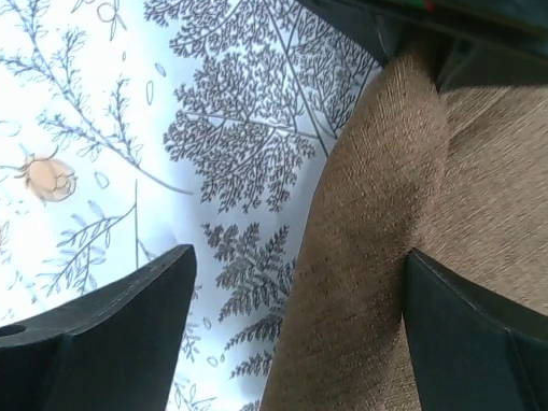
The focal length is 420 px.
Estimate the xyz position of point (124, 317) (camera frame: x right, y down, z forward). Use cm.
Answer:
(-3.3, 2.5, 9.5)

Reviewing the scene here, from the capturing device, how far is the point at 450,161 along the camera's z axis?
164mm

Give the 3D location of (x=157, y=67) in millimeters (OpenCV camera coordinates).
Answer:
(-44, -53, 163)

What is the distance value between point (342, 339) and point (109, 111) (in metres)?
0.121

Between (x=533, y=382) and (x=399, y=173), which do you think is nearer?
(x=533, y=382)

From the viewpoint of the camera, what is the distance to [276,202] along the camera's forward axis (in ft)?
0.556

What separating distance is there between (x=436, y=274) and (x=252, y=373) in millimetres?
102

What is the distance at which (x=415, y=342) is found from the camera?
129mm

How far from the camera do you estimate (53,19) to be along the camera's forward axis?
161 mm

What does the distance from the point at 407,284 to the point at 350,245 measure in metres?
0.023

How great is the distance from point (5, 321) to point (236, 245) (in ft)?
0.327

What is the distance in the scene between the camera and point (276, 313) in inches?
6.93

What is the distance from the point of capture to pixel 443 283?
4.09 inches

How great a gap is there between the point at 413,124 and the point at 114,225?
12.0 centimetres

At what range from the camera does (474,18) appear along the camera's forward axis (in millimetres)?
69

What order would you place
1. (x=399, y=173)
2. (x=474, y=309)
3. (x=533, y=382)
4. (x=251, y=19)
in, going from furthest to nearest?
(x=251, y=19)
(x=399, y=173)
(x=474, y=309)
(x=533, y=382)

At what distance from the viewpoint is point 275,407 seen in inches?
5.88

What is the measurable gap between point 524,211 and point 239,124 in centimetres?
12.1

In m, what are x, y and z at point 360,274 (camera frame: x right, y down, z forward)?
(0.028, 0.023, 0.137)

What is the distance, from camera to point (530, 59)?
0.072 m

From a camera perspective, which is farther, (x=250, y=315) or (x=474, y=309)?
(x=250, y=315)

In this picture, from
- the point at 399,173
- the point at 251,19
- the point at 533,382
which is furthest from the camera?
the point at 251,19

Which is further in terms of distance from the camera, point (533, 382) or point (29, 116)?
point (29, 116)
